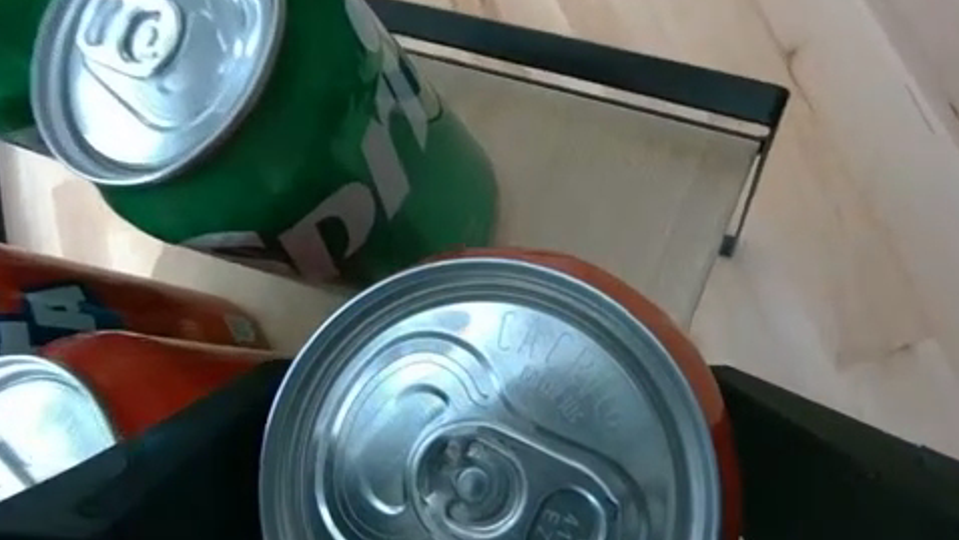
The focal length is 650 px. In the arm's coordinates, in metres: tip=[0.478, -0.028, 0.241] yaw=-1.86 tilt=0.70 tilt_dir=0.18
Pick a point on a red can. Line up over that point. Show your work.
Red can: pixel (492, 452)
Spot straight below the gripper: (499, 390)
Gap right in the image: about 0.008 m
Gap up in the image: about -0.010 m
Image right, in the arm's axes = (cos(yaw), sin(yaw)) = (cos(-1.86), sin(-1.86)) = (-0.285, -0.958)
Image up, in the arm's axes = (-sin(yaw), cos(yaw)) = (0.958, -0.285)
Move = gap right * image right + gap up * image up = 0.008 * (-0.285, -0.958) + (-0.010) * (0.958, -0.285) = (-0.012, -0.005) m
Goal = tip + move = (0.478, -0.028) + (-0.012, -0.005) = (0.466, -0.033) m
Length of the move = sqrt((-0.012)^2 + (-0.005)^2) = 0.013 m
Already lined up (within 0.02 m)? 0.013 < 0.02, so yes
